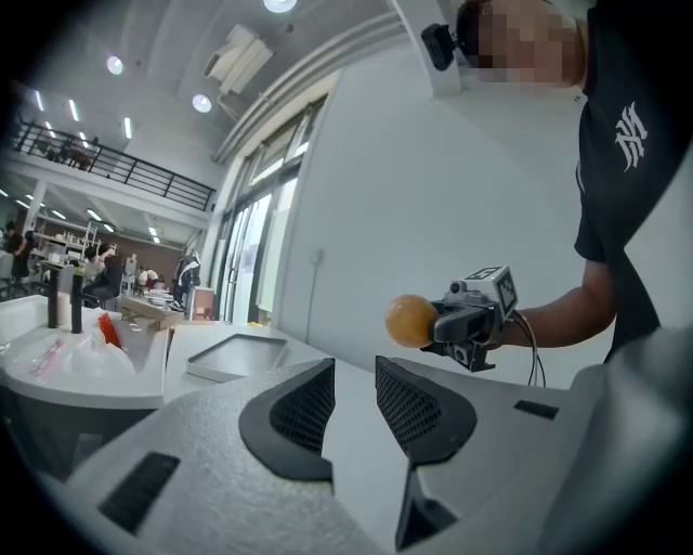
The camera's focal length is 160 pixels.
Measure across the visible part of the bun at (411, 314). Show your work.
Actual size ≈ 6.3 cm
Opposite edges: (404, 346), (416, 294)
Apparent size = √((416 - 404)² + (346 - 294)²) = 53 px
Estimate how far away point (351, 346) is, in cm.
77.8
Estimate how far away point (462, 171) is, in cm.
59.1
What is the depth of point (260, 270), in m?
1.938
